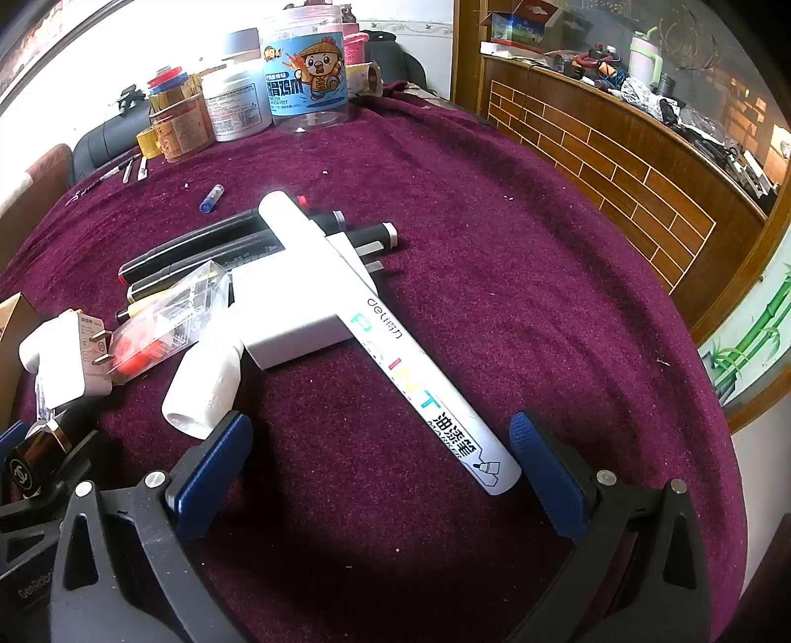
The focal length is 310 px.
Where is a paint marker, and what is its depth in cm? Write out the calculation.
Location: (399, 355)
Endpoints: (372, 356), (403, 328)
Size in the image = sqrt((403 - 372)**2 + (356 - 328)**2) = 42 px
Actual size ~ 1.4 cm
Distance = focal length * actual size / size in the image = 310 * 1.4 / 42 = 10.3 cm
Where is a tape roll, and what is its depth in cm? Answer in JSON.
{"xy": [152, 148], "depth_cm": 33.4}
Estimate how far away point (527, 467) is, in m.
0.088
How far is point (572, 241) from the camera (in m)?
0.164
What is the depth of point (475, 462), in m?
0.093
